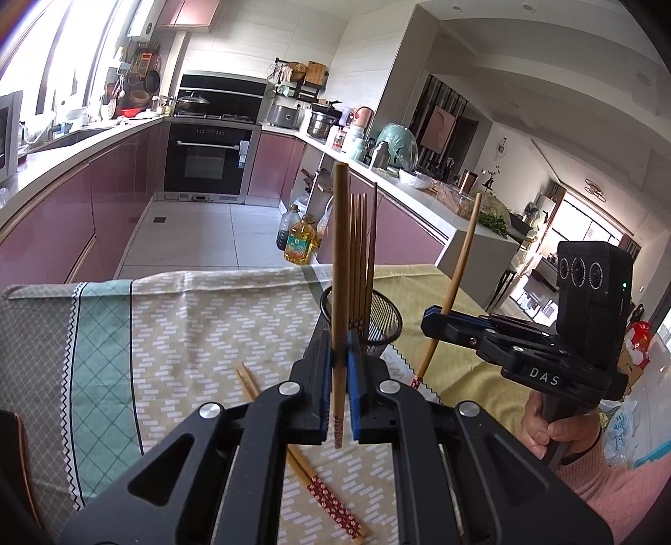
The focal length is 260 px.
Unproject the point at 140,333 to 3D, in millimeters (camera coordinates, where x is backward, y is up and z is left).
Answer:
(-236, -74, 235)

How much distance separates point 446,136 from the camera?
11.098 feet

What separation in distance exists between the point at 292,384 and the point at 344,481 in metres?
0.196

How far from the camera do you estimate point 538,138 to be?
297.3 cm

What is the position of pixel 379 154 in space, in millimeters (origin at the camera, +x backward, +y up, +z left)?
(-1359, 670, -241)

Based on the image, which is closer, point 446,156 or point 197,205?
point 197,205

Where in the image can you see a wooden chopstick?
(339, 260)

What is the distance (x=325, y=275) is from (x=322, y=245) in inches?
49.68

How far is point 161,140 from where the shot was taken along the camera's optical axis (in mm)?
1597

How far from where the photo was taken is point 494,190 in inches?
163.98

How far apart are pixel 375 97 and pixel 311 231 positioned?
1.134 metres

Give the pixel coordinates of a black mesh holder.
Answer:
[386,323]

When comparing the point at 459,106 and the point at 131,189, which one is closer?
the point at 131,189

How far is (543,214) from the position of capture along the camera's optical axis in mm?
4537

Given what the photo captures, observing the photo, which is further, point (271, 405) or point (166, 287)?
point (166, 287)

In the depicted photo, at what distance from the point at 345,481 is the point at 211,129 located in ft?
7.849

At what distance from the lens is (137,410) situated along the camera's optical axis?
0.167 metres

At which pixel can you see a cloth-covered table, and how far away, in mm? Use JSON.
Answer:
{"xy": [189, 319], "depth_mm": 279}

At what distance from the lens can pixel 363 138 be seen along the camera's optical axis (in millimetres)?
1722

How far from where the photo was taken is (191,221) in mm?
1833
